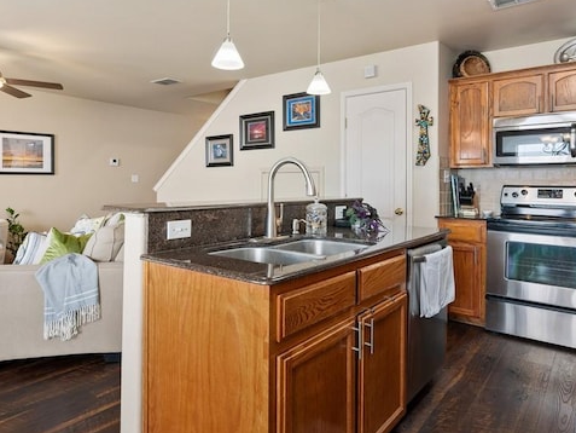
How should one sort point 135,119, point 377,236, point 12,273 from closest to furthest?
point 377,236, point 12,273, point 135,119

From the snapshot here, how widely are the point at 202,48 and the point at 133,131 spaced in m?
3.42

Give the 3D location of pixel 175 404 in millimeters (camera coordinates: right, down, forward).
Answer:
(-397, 664, 1537)

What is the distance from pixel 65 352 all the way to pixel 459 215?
10.7 ft

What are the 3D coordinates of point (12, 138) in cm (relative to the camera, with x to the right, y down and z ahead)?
(-365, -103, 574)

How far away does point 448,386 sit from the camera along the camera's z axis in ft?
8.52

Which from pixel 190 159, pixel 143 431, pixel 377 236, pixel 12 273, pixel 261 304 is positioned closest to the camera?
pixel 261 304

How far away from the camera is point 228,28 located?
335cm

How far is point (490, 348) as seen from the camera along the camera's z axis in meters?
3.21

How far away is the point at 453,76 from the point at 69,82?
4535 millimetres

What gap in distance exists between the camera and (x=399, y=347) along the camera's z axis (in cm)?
203

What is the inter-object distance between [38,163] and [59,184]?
0.40 metres

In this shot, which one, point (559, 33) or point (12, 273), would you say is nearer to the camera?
point (12, 273)

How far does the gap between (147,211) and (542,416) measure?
87.4 inches

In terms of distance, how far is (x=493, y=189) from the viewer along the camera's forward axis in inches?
162

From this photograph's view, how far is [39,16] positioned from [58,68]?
159 centimetres

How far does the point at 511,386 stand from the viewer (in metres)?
2.60

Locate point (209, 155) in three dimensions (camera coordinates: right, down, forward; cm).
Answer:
(-104, -81, 576)

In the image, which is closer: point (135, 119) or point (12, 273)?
point (12, 273)

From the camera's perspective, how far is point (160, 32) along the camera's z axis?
145 inches

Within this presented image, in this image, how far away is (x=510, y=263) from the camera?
346cm

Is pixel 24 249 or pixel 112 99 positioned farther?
pixel 112 99

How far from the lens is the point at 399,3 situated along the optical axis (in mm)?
3072
